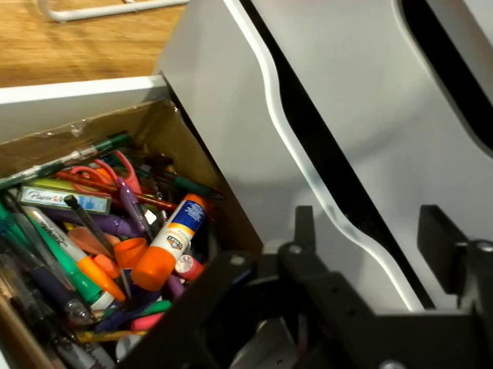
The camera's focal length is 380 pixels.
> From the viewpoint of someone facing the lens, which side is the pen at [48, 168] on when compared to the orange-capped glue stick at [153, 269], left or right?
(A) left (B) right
(B) right
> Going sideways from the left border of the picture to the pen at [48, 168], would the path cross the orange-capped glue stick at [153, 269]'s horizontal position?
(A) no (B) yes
(A) no
